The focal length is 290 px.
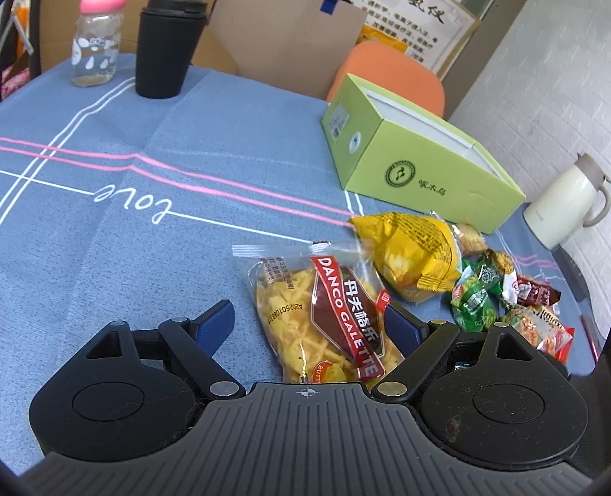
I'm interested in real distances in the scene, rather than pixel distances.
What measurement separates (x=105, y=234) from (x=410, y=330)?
0.191 m

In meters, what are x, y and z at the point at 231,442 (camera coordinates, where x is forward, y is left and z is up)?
(0.044, 0.016, -0.040)

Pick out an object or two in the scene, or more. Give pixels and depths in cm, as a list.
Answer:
- desk (115, 237): 15.8 cm

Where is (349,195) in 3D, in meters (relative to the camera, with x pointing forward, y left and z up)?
(0.295, -0.040, 0.047)

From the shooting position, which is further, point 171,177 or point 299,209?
point 299,209

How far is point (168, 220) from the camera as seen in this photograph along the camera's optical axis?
0.186 metres

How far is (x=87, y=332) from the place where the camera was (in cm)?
11.4

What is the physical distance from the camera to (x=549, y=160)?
624 millimetres

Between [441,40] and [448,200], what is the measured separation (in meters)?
0.971

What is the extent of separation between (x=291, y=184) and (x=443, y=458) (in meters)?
0.254

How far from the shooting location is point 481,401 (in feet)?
0.169

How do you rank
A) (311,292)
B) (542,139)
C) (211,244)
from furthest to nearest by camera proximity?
(542,139)
(211,244)
(311,292)

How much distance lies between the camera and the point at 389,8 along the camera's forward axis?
75.5 cm

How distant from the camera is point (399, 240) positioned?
209mm

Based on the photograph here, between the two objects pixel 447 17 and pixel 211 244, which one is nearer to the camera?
pixel 211 244

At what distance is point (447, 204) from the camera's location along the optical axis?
333mm

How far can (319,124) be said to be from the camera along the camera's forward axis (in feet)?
1.288

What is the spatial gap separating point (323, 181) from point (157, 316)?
212 millimetres
